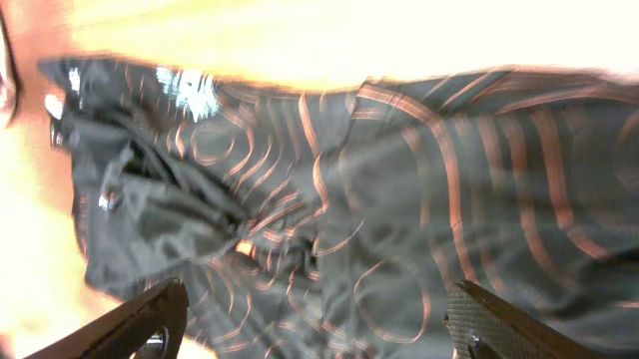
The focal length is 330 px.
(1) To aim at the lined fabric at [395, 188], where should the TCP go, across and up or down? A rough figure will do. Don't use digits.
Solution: Four centimetres right / zero centimetres up
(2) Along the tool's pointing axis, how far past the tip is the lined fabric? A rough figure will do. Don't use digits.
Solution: Seven centimetres
